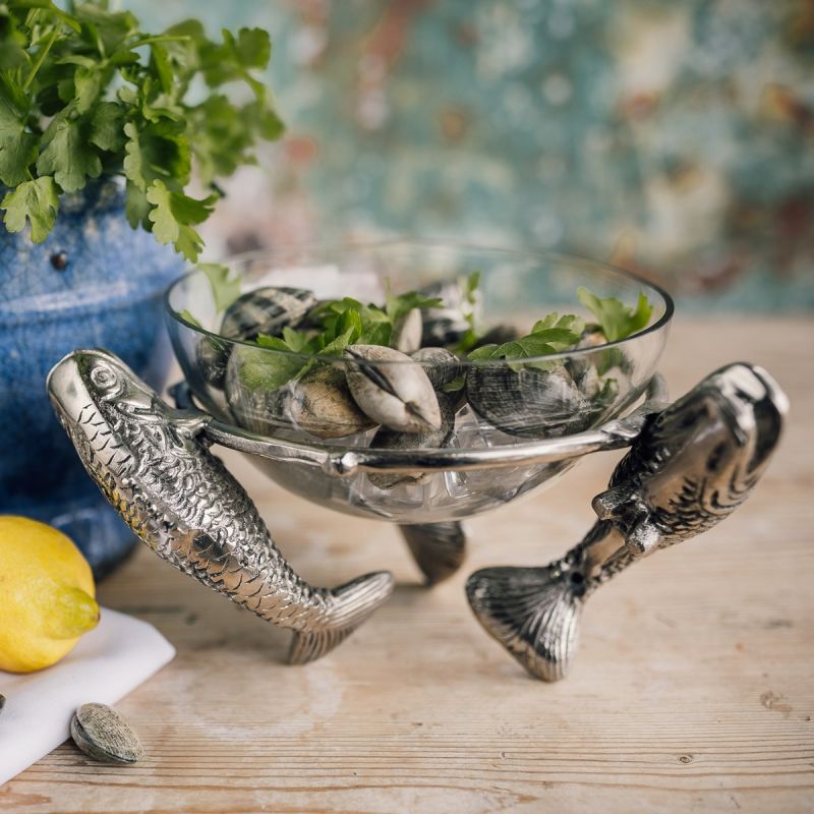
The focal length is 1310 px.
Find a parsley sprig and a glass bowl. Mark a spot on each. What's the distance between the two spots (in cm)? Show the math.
Parsley sprig: pixel (327, 338), depth ≈ 54.6 cm
Glass bowl: pixel (471, 403), depth ≈ 51.8 cm
Difference across the image ≈ 6.5 cm
Depth difference = 54.6 - 51.8 = 2.8 cm
Straight-line distance = √(difference across the image² + depth difference²) = √(6.5² + 2.8²) = 7.1 cm
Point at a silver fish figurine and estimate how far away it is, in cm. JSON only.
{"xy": [193, 503], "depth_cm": 53.5}
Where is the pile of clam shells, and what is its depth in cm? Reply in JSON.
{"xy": [392, 379], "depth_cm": 49.6}
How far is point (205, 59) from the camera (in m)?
0.613
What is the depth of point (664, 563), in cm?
67.8
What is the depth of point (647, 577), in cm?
66.5
